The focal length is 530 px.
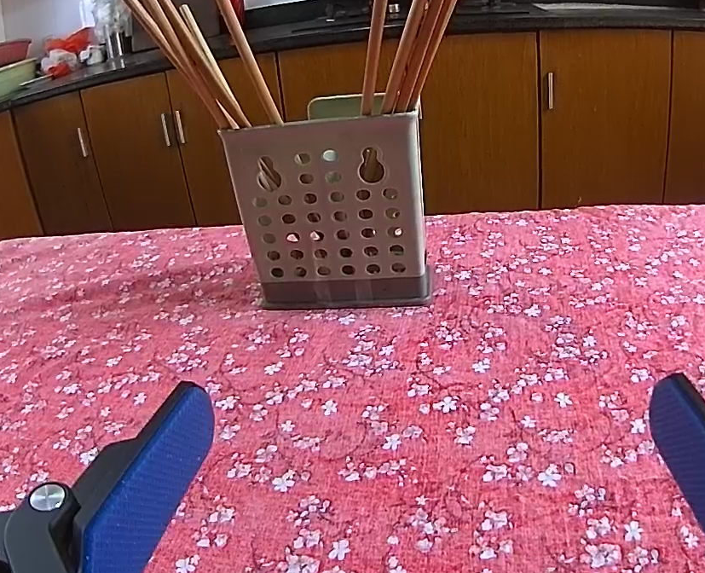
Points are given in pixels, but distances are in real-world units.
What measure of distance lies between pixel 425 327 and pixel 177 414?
26.4 cm

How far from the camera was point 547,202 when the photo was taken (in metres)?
1.508

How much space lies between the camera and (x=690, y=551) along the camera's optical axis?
17.3 centimetres

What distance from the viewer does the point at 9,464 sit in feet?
0.891

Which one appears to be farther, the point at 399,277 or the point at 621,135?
the point at 621,135

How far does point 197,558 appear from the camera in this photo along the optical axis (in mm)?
216

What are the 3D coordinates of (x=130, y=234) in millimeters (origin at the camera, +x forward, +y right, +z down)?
(560, -254, -52)

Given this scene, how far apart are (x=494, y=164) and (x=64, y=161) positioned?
1.511 m

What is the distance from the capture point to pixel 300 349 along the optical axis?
0.347 m

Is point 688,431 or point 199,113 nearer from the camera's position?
point 688,431

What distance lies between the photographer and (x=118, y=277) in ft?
1.546

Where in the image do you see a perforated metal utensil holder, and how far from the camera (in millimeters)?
[337, 216], 353 millimeters

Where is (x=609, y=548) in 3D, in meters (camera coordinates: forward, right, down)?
(0.188, 0.105, 0.117)

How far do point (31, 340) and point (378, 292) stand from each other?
300 mm

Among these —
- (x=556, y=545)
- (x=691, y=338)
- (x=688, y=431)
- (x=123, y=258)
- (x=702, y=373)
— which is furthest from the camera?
(x=123, y=258)

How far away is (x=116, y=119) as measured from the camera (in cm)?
158.2

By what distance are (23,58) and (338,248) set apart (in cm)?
241.7

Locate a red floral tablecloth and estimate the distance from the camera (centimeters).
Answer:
(520, 361), 30.5 centimeters

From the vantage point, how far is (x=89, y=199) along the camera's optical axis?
5.785 ft
